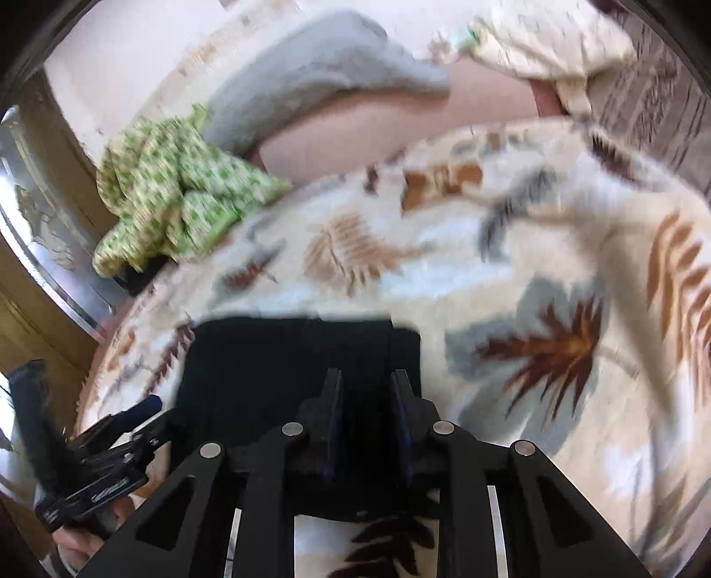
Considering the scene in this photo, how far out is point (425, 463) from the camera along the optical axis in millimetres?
68

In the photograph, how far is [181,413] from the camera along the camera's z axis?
17.7 cm

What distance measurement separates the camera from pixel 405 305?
0.761 feet

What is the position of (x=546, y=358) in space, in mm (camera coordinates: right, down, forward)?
(124, 34, 152)

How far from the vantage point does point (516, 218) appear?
241 mm

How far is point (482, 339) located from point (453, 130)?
0.457 m

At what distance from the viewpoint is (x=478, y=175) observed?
0.996ft

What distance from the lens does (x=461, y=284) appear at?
8.81 inches

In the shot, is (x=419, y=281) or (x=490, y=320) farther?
(x=419, y=281)

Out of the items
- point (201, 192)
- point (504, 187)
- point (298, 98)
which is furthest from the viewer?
point (201, 192)

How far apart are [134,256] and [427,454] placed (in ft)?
2.468

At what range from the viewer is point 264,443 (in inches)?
2.79

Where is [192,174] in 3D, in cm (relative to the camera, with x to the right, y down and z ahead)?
(-39.1, -30.4, 48.8)

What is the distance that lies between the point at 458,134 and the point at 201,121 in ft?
2.153

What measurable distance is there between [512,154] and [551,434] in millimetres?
370

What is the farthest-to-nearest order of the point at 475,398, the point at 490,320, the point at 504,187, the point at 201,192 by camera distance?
the point at 201,192, the point at 504,187, the point at 490,320, the point at 475,398

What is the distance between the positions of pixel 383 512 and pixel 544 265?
22.1 centimetres

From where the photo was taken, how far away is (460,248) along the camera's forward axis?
9.95 inches

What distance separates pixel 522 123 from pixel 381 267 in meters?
0.436

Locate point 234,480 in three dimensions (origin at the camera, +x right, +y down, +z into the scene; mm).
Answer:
(-38, 52, 64)

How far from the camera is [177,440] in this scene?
16.6 cm

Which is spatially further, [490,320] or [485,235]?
[485,235]

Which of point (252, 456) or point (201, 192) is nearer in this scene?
point (252, 456)
